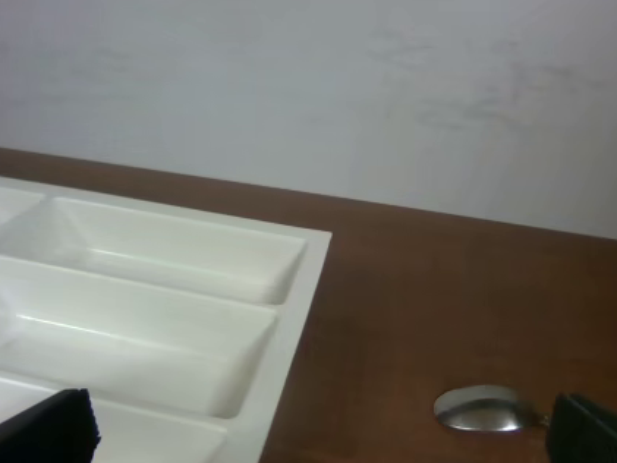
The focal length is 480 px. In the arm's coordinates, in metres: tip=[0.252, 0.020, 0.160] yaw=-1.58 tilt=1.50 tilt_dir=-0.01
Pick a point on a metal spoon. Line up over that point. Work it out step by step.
Metal spoon: pixel (485, 408)
Where the gripper would land: below the image
Gap right in the image ≈ 0.134 m
Gap up in the image ≈ 0.168 m
Image right, in the arm's axes = (cos(yaw), sin(yaw)) = (cos(-1.58), sin(-1.58)) = (-0.009, -1.000)
Image up, in the arm's axes = (-sin(yaw), cos(yaw)) = (1.000, -0.009)
Move = gap right × image right + gap up × image up = 0.134 × (-0.009, -1.000) + 0.168 × (1.000, -0.009) = (0.167, -0.136) m
Goal = tip + move = (0.252, 0.020) + (0.167, -0.136) = (0.419, -0.116) m
Distance to move = √(0.167² + (-0.136)²) = 0.215 m
Lined up before moving (within 0.02 m)? 0.215 ≥ 0.02, so no
